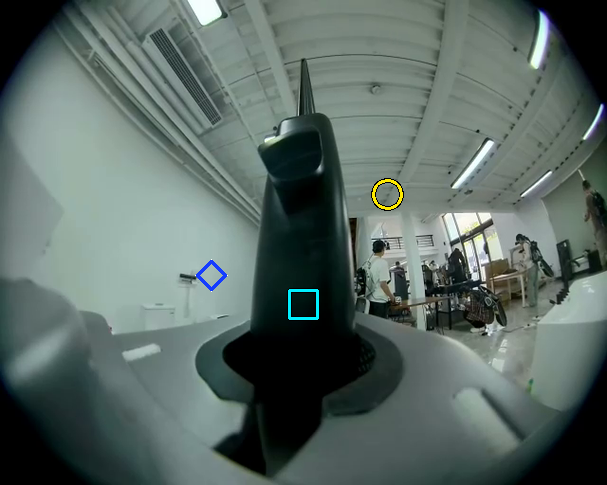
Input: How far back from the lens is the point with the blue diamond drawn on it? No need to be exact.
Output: ~7 feet
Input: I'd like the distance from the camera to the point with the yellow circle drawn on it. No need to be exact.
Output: ~9 feet
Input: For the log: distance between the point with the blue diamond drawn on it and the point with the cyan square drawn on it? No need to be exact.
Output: ~8 feet
